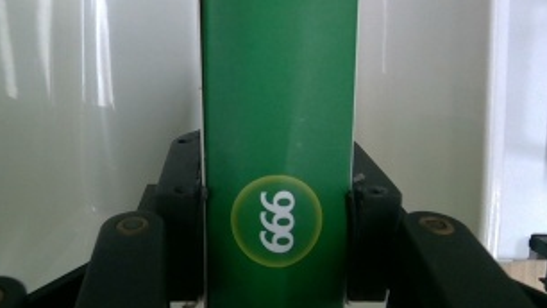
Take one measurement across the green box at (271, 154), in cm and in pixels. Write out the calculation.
Real size ≈ 2.8 cm
Edge pixels: (204, 154), (351, 154)
Size in pixels = 351 − 204 = 147 px
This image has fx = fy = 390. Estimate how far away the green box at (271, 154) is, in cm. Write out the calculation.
Depth = focal length × real size ÷ size in pixels = 390 × 2.8 ÷ 147 = 7.4 cm
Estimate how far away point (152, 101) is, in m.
0.238
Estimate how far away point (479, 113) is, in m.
0.241
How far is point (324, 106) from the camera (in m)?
0.072
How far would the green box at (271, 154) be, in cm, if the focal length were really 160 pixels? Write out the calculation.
Depth = focal length × real size ÷ size in pixels = 160 × 2.8 ÷ 147 = 3.0 cm
